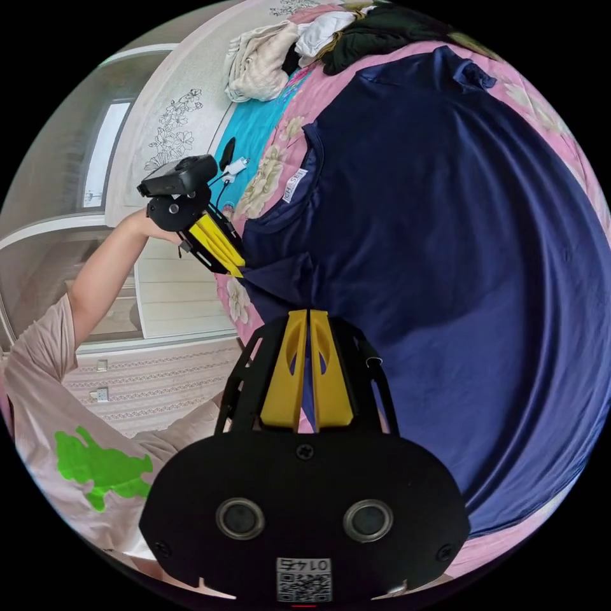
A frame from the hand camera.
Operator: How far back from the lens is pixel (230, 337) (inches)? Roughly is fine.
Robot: Estimated at 68 in.
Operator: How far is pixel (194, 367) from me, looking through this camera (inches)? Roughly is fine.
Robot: Looks like 52 in.
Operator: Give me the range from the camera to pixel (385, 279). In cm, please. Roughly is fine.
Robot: Pixel (385, 279) sits about 15 cm away.
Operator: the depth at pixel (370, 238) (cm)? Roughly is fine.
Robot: It's roughly 16 cm from the lens.
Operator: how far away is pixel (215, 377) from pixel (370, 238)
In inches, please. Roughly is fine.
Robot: They're about 62 in apart.
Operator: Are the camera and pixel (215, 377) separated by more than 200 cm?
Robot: No
